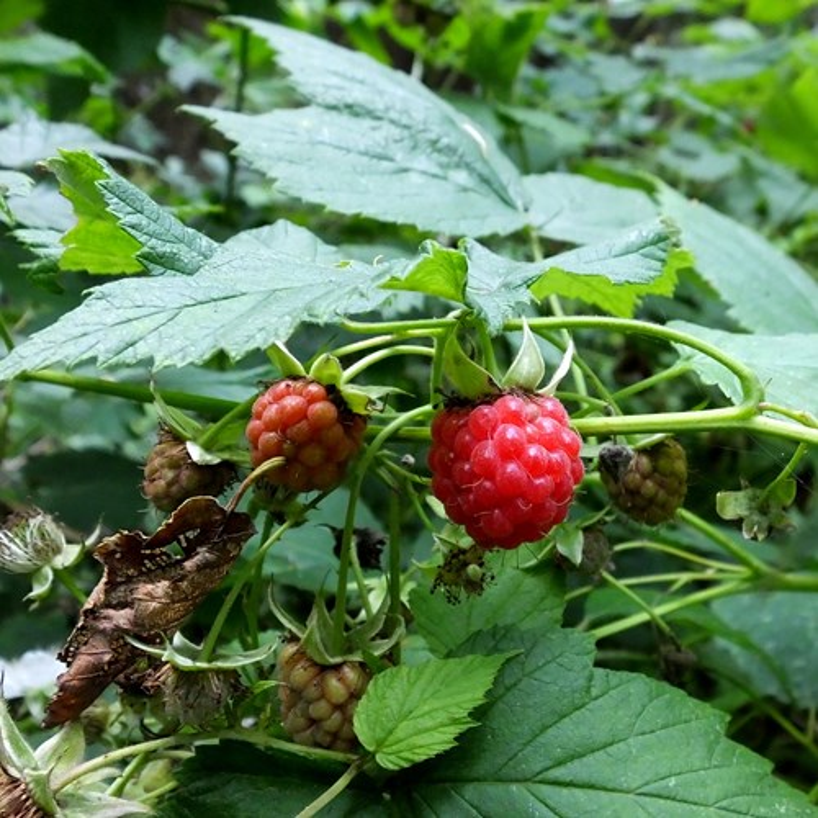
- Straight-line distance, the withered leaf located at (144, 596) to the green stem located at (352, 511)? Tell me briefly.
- Close to 25 millimeters.
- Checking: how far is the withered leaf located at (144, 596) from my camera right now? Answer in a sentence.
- The withered leaf located at (144, 596) sits about 175 millimeters away.
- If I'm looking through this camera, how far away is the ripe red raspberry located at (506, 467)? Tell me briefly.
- Depth: 171 millimeters.
